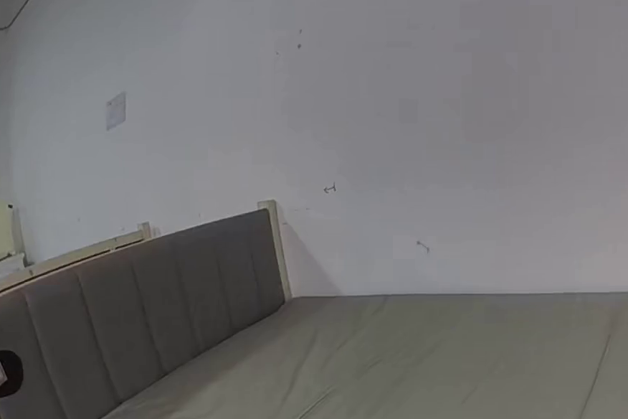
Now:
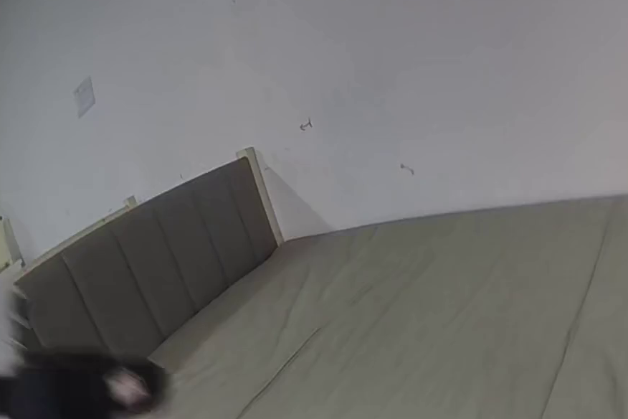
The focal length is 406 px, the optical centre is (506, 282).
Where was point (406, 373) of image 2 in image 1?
out of view
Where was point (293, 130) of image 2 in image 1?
[317, 191]
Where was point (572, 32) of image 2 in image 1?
[595, 132]
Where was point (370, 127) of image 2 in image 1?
[392, 200]
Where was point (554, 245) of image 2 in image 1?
[561, 339]
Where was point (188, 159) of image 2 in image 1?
[208, 198]
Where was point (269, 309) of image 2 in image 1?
[275, 365]
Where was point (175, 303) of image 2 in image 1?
[180, 340]
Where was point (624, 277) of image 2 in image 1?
[627, 376]
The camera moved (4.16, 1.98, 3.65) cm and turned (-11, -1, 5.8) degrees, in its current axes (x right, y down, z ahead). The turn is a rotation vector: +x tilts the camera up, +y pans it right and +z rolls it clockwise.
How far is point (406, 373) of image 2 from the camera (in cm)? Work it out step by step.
Match in image 1: out of view, so can't triangulate
Depth by eye ≈ 60.3 cm
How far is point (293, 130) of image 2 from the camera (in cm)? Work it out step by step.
Match in image 1: (317, 191)
Lens distortion: too large to triangulate
Depth by eye ≈ 122.3 cm
